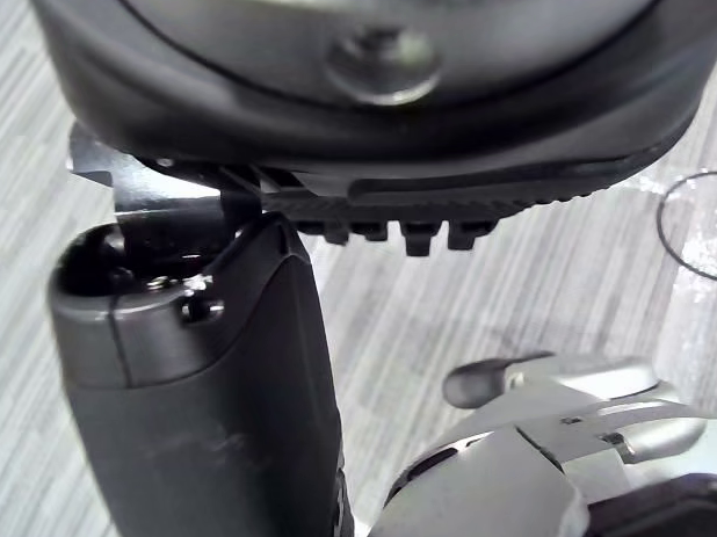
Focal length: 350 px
Query: Please give distance of the surface at (x=31, y=404) from the surface at (x=111, y=142). No need to be exact.
Result: ~93 centimetres
Query: The surface at (x=424, y=516) or the surface at (x=564, y=161): which one is nearer the camera?
Result: The surface at (x=564, y=161) is closer.
Query: how far away is the surface at (x=38, y=517) from the camera in this shot
No need to be exact.
Result: Looks like 66 centimetres.
